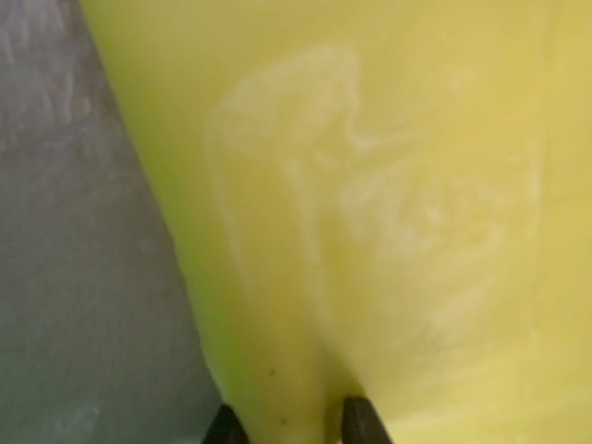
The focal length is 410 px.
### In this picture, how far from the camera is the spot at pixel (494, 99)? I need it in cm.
About 7.4 cm

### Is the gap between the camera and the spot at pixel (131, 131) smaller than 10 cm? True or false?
True

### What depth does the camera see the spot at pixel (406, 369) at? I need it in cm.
About 9.5 cm

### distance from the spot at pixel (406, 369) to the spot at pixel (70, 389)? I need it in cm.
About 6.9 cm

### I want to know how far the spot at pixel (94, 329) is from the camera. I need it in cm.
About 8.2 cm

